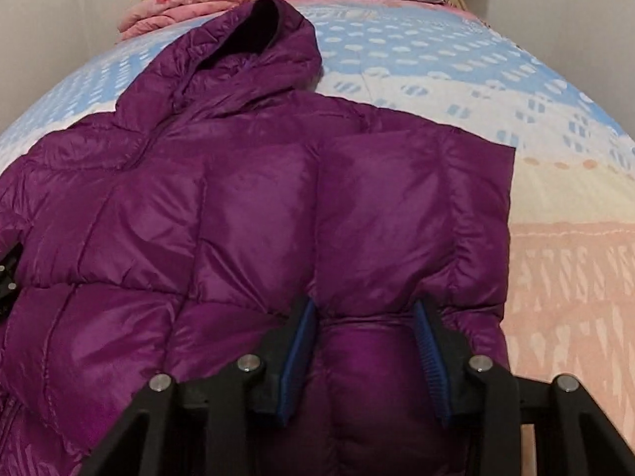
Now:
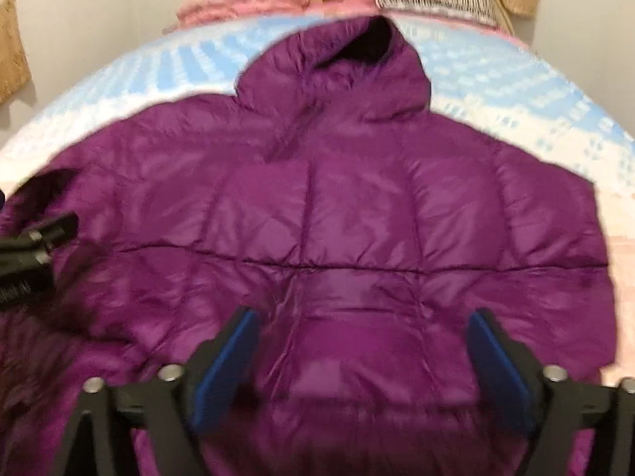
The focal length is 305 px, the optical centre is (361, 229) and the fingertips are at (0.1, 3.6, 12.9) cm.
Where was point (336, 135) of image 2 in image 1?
[176, 140]
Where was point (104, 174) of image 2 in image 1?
[4, 214]
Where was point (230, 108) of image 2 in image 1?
[104, 129]
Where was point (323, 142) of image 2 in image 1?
[162, 150]
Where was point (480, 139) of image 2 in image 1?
[352, 114]
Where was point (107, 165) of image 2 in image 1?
[7, 204]
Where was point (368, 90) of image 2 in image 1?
[237, 82]
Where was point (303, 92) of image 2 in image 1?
[172, 97]
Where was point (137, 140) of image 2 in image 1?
[30, 175]
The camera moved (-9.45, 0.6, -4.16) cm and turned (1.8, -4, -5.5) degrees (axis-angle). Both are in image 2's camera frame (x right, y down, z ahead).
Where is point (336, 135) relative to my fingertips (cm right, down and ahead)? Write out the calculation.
Match in image 1: (176, 140)
Lens distortion: too large to triangulate
Depth ≈ 24.0 cm
Right of the camera ≈ -2.0 cm
Down from the camera ≈ -7.6 cm
From the fingertips = (right, down, depth) - fingertips = (-2.0, -7.6, 24.0) - (0.1, 3.6, 12.9) = (-2.1, -11.2, 11.1) cm
Is that point where the fingertips would close? no
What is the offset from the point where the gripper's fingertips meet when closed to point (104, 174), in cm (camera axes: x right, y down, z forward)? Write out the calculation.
Match in image 1: (4, 214)
Lens distortion: too large to triangulate
Depth ≈ 18.8 cm
Right of the camera ≈ -22.0 cm
Down from the camera ≈ -4.7 cm
From the fingertips = (right, down, depth) - fingertips = (-22.0, -4.7, 18.8) - (0.1, 3.6, 12.9) = (-22.1, -8.3, 5.9) cm
Is that point where the fingertips would close? no
